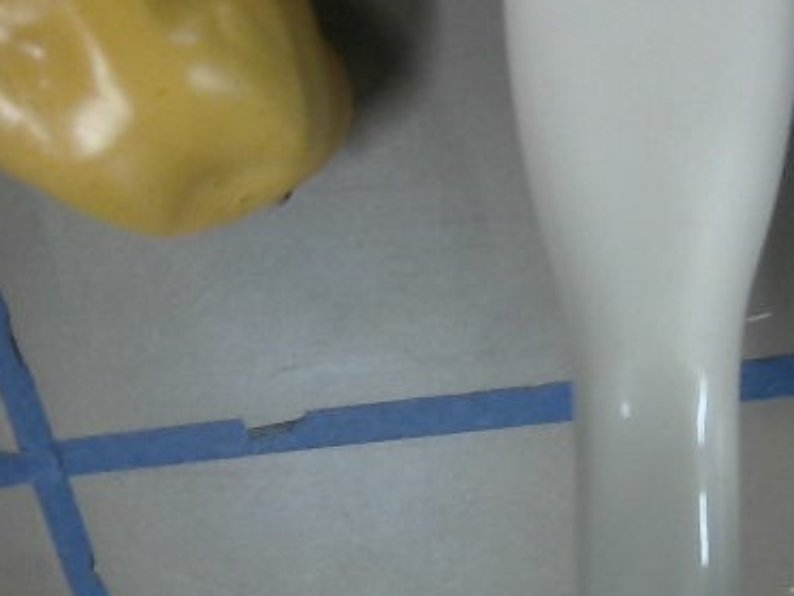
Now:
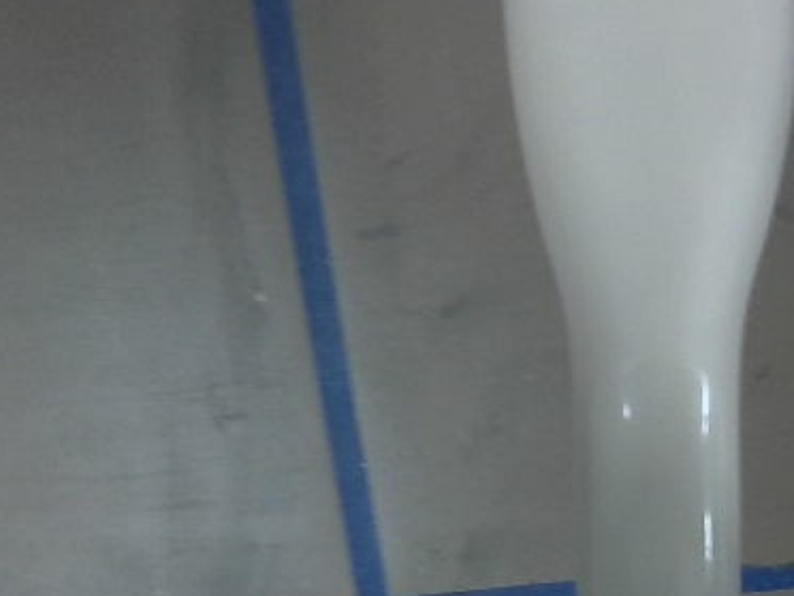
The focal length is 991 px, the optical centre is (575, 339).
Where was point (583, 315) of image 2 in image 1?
moved
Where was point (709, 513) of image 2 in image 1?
moved
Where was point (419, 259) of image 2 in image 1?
out of view
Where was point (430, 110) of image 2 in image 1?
out of view
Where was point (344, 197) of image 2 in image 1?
out of view
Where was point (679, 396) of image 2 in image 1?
moved
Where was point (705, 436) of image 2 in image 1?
moved
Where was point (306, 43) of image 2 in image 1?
out of view
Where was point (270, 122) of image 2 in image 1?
out of view
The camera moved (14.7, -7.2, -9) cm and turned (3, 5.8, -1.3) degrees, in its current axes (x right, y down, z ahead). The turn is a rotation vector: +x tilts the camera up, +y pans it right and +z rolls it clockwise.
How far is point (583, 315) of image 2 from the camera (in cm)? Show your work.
Match in image 1: it moved, so can't triangulate
Estimated depth: about 13.3 cm
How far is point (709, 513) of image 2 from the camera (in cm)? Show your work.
Match in image 1: it moved, so can't triangulate
Estimated depth: about 13.1 cm
